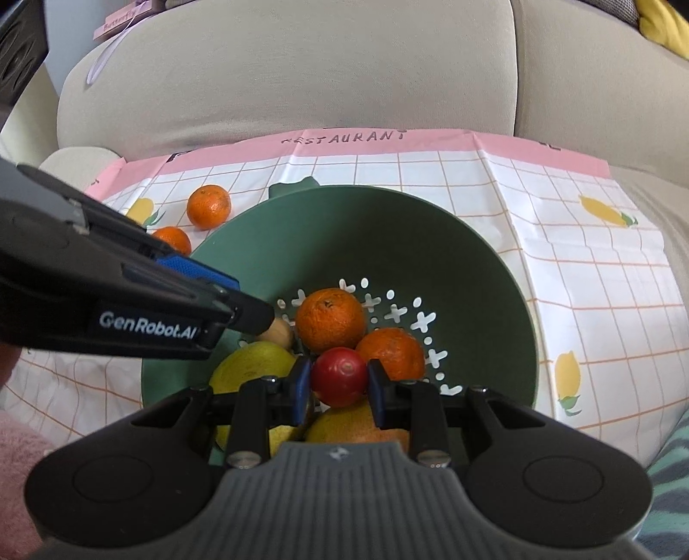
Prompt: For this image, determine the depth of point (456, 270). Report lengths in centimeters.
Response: It's roughly 18.0 cm from the lens.

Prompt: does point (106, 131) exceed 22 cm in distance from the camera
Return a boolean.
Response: True

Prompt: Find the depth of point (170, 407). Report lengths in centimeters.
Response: Close to 7.4 cm.

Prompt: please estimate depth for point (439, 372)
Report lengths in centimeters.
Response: It's roughly 20.2 cm from the lens.

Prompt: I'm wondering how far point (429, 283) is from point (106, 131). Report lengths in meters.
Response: It comes to 0.688 m.

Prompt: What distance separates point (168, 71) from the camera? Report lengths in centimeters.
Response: It's 40.8 cm away.

